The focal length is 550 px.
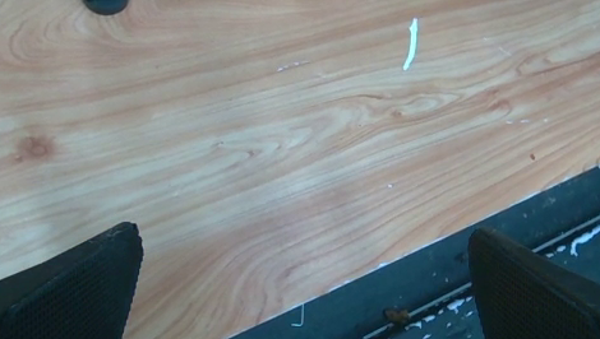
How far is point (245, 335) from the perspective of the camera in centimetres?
28.2

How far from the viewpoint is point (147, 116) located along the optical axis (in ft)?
0.879

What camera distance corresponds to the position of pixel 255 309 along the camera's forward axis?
26.9 cm

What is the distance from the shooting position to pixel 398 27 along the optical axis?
0.319 metres

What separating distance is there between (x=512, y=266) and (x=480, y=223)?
0.690 ft

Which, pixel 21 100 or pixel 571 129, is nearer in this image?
pixel 21 100

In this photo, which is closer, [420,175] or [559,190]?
[420,175]

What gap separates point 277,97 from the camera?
0.950ft

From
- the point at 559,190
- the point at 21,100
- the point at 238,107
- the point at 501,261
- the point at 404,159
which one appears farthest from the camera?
the point at 559,190

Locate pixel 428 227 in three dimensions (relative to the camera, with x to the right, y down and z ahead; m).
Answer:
(0.071, 0.032, 0.304)

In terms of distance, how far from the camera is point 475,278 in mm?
142

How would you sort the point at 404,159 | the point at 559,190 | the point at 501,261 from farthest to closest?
1. the point at 559,190
2. the point at 404,159
3. the point at 501,261

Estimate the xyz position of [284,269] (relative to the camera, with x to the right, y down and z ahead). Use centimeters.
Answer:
(-0.8, 5.0, 27.6)

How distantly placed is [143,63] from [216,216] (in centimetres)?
8.3

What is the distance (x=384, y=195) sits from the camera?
30.0cm

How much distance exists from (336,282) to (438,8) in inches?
6.86

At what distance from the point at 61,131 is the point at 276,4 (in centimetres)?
12.8

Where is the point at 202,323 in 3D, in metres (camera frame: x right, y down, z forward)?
(-0.046, 0.073, 0.260)

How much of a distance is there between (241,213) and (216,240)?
0.018m

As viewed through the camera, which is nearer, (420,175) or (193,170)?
(193,170)

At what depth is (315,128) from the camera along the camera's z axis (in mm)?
293

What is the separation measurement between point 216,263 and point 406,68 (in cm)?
15.3

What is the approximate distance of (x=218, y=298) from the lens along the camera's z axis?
0.264m
